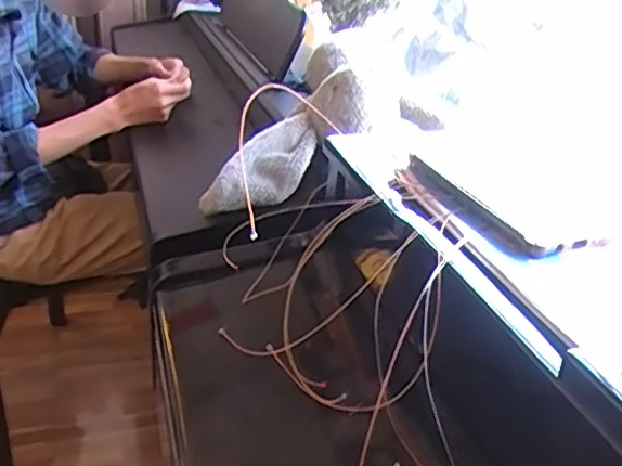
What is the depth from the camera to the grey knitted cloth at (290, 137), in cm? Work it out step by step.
Opposite edges: (205, 215), (367, 78)
Actual size across the line of sight ≈ 26.2 cm
Size in the image = √((367 − 205)² + (215 − 78)²) = 212 px
Focal length ≈ 650 px
Distance = focal length × actual size / size in the image = 650 × 26.2 / 212 = 80.3 cm
